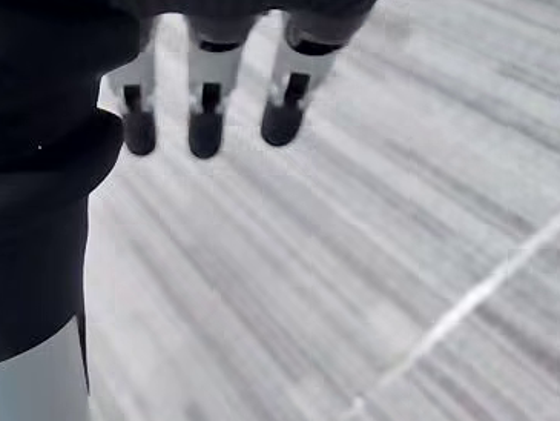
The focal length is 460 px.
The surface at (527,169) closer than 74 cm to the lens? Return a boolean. true
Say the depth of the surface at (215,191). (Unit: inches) 25.5
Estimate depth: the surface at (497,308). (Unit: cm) 46.7
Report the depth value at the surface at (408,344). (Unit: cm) 48.6
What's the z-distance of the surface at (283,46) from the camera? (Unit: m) 0.139
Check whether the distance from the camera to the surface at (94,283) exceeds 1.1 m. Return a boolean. false
